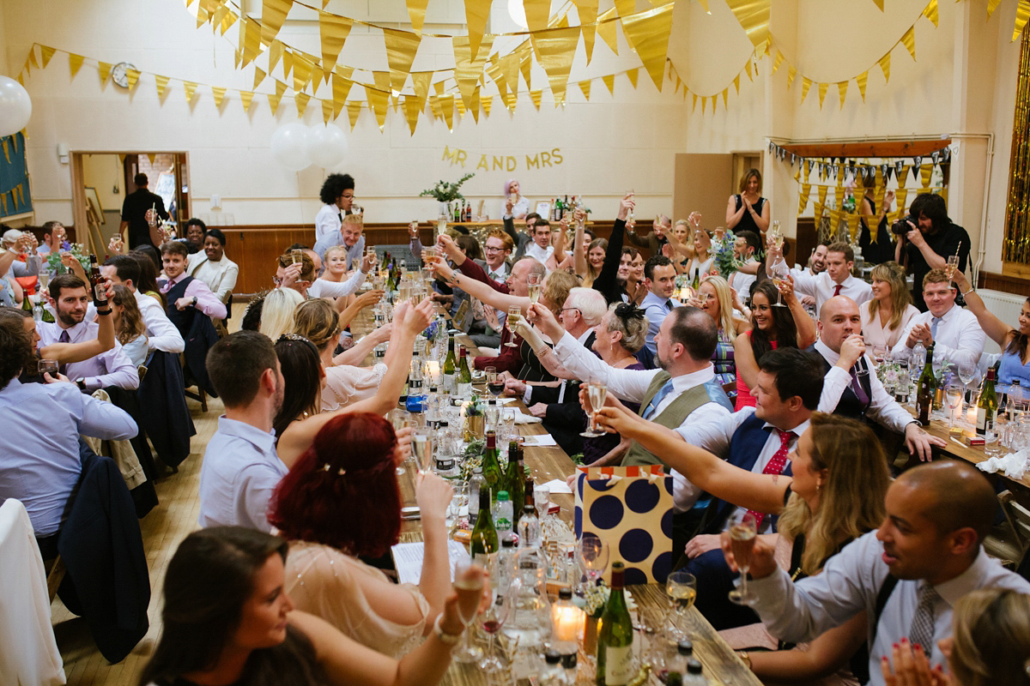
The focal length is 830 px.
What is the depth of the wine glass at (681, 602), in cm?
190.8
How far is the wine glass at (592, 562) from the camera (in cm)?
206.8
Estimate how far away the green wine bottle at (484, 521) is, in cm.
234.4
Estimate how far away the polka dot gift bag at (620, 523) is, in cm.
216.0
